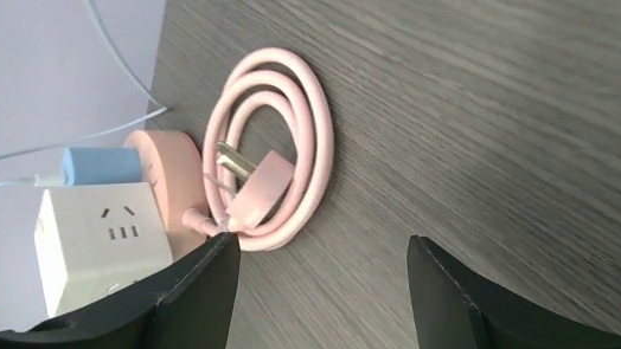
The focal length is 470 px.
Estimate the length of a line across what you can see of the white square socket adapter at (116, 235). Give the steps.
True size ≈ 7.9 cm
Edge pixels: (37, 255), (161, 224)
Size in pixels = sqrt((161 - 37)^2 + (255 - 224)^2) = 128 px
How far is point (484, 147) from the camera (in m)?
0.15
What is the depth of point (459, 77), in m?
0.15
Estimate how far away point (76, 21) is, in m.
0.35
